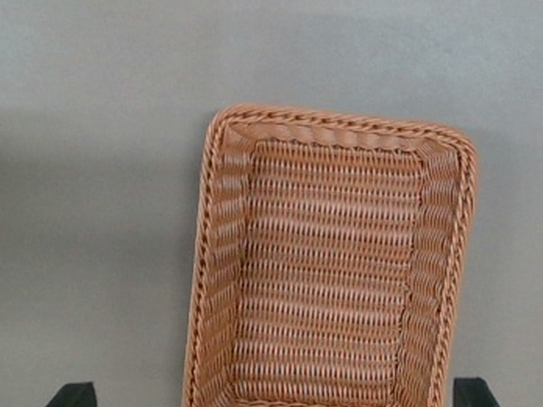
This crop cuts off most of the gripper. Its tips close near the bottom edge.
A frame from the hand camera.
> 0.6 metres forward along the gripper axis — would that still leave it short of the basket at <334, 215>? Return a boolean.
false
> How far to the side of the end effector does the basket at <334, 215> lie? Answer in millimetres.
right by 34 millimetres
